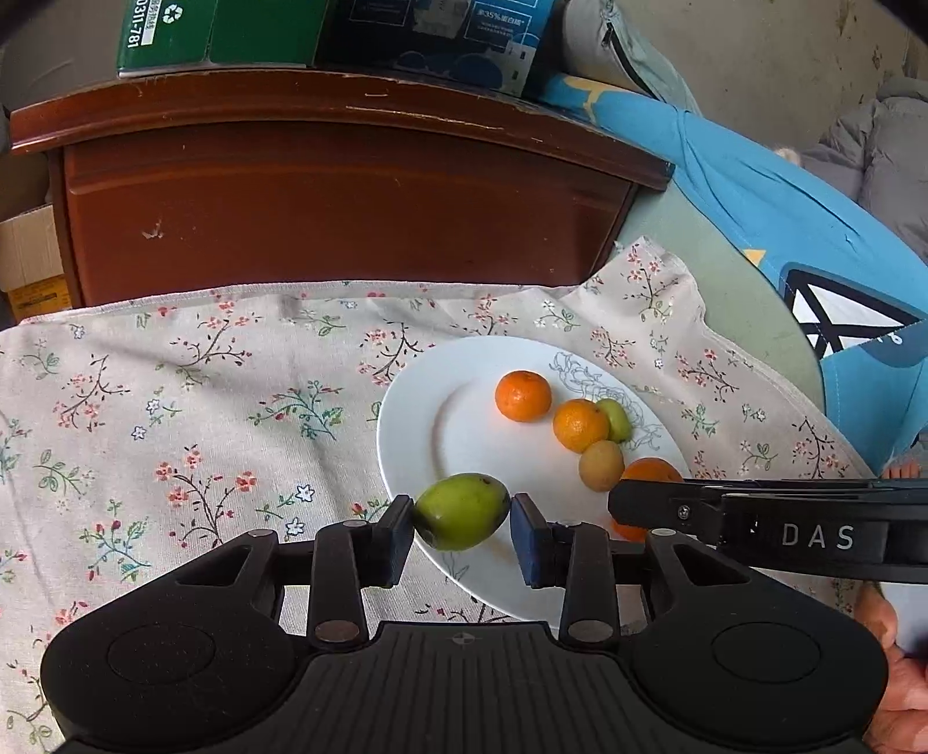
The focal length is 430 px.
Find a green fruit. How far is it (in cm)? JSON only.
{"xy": [463, 511], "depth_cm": 13.6}
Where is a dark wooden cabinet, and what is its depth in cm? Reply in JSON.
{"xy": [325, 203], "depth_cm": 24.4}
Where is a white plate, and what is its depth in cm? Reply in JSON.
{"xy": [464, 418], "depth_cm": 25.3}
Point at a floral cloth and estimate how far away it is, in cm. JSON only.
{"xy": [174, 418], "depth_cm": 19.6}
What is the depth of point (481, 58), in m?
0.368
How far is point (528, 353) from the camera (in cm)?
30.6
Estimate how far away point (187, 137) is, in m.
0.168
